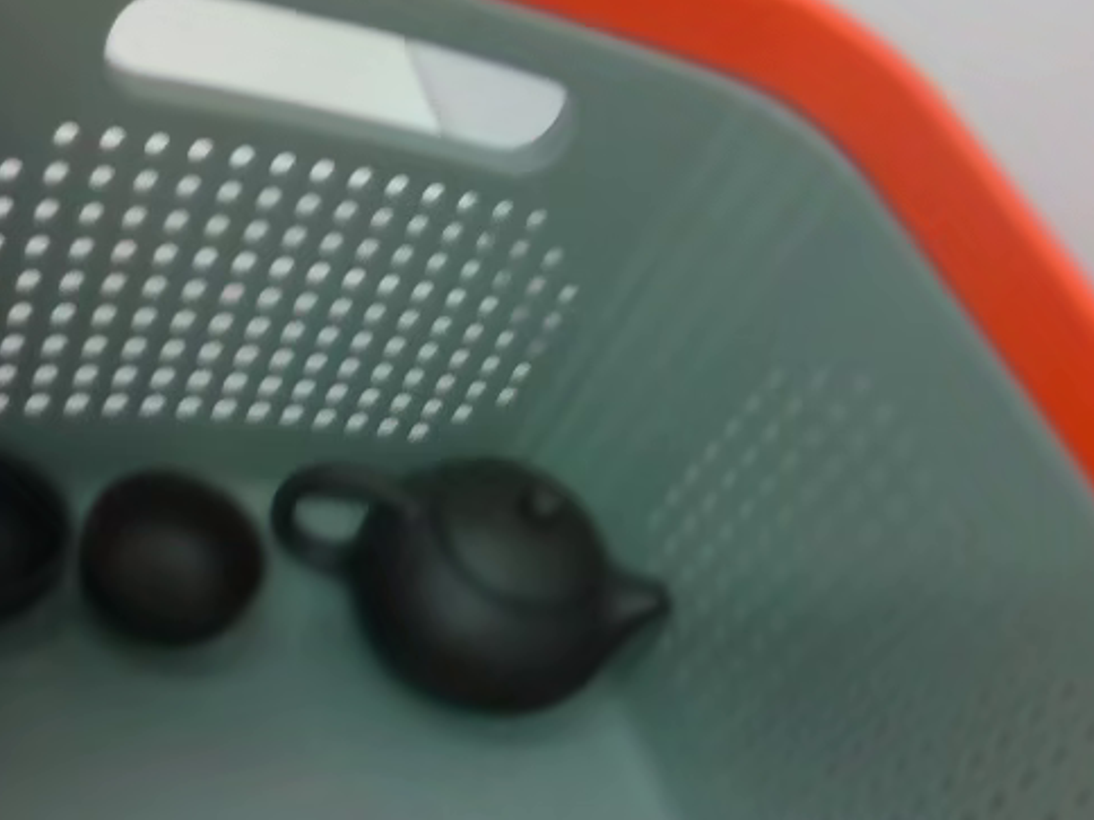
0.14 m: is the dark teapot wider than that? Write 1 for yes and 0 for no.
0

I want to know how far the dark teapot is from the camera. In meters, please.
0.374 m.

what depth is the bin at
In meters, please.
0.347 m.

